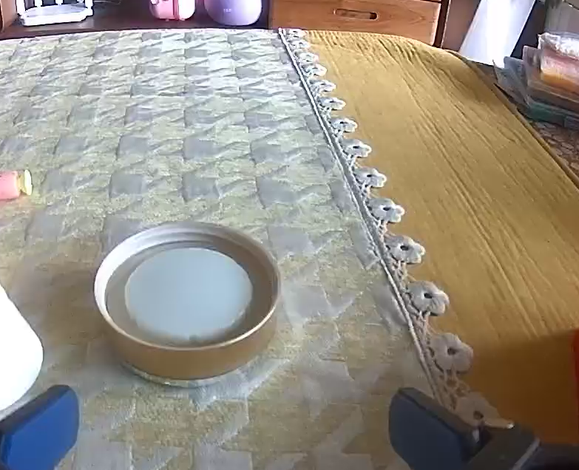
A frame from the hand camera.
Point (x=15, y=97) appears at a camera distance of 402 millimeters.
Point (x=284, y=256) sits 276 millimeters from the camera.
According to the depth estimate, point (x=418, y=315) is 250 millimeters from the camera.
